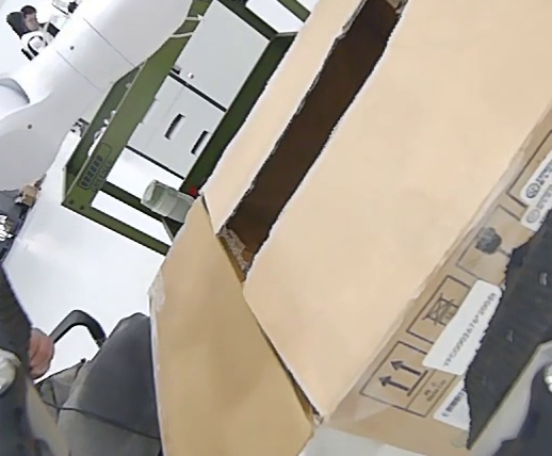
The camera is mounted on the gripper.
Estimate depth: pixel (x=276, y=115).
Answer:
43.1 centimeters
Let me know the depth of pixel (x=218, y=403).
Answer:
32.5 centimeters
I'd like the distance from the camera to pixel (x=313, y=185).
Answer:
31.7 centimeters
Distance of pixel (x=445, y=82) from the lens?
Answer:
25.6 centimeters
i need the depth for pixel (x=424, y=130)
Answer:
25.7 centimeters
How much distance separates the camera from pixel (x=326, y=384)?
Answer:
25.0 centimeters
